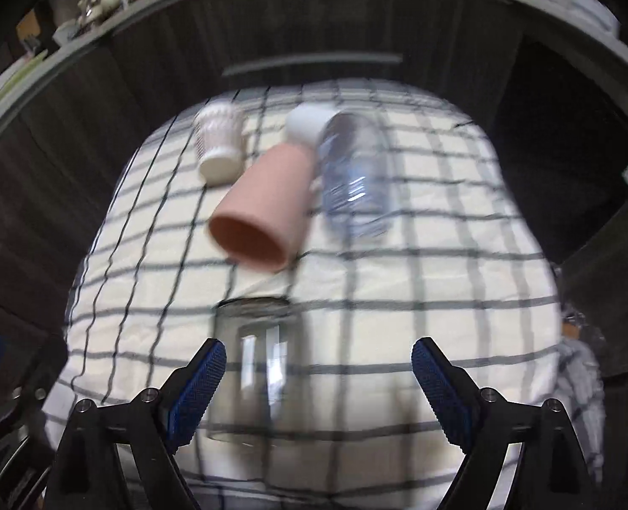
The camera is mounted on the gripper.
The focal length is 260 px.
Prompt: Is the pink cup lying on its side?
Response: Yes, it is.

Prompt: The checked cloth at pixel x=399, y=276 vs pixel x=332, y=69: is the first one farther from the camera? (Y/N)
Response: N

Prompt: Is pixel x=515, y=358 more remote from the camera than pixel x=135, y=113? (Y/N)
Response: N

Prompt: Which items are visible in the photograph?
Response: A checked cloth, a pink cup, a white patterned cup, clear containers, a white cylindrical object and a black gripper with blue pads are visible.

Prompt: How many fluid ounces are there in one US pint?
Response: 16 US fluid ounces.

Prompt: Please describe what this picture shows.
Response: A black gripper with blue pads is positioned above a surface covered with a white and dark checked cloth, on which several cups and clear containers are lying or standing.

Prompt: Depth reading at pixel x=231, y=230?
Response: 21.4 centimetres

Prompt: Pixel x=332, y=342 is how far from the checked cloth at pixel x=399, y=276?
Response: 8.1 centimetres

